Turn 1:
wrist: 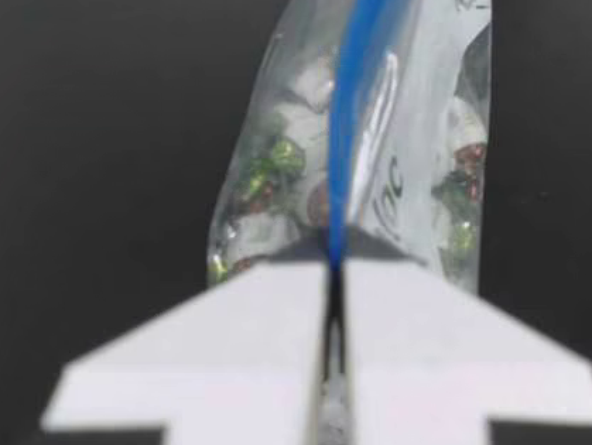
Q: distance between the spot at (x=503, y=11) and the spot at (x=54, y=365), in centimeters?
24.9
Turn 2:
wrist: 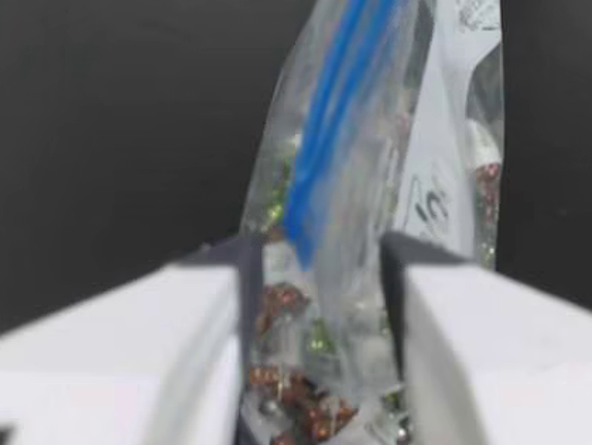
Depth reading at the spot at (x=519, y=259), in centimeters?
33.7
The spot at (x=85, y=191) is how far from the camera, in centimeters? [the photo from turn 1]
33.9
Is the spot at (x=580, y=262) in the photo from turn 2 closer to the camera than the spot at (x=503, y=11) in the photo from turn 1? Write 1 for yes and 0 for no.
1
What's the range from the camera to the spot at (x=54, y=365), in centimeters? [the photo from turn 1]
30.0
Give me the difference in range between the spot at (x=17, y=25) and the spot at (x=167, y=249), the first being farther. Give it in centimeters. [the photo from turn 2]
7.0
